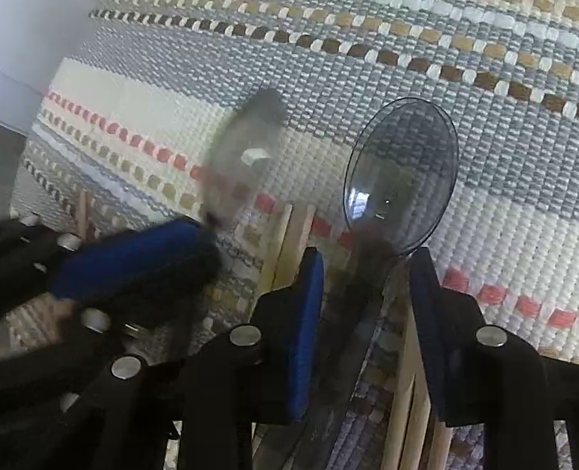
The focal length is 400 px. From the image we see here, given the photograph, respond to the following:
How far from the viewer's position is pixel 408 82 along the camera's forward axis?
0.131 m

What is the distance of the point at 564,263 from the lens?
10.4 cm

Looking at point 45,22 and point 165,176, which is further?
point 45,22

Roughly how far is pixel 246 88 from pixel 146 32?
0.321ft

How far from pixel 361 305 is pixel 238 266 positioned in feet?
0.172

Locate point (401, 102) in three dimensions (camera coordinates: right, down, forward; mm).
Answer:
(40, -47, 132)

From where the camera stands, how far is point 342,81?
143 millimetres

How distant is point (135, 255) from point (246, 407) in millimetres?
63

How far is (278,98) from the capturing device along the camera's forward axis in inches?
6.14

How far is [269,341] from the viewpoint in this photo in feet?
0.287

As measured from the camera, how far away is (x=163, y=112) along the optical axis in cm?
18.8

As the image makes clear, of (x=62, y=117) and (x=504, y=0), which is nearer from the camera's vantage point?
(x=504, y=0)

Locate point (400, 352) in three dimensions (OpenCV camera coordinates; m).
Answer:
(0.036, 0.041, 0.127)

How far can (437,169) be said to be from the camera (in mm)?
125

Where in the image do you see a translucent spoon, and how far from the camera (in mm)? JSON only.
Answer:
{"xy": [400, 180], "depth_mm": 130}

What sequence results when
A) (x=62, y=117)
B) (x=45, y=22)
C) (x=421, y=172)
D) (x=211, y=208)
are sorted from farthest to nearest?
(x=45, y=22)
(x=62, y=117)
(x=211, y=208)
(x=421, y=172)

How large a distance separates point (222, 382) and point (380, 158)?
0.094 m

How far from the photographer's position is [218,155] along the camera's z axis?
16.8 centimetres
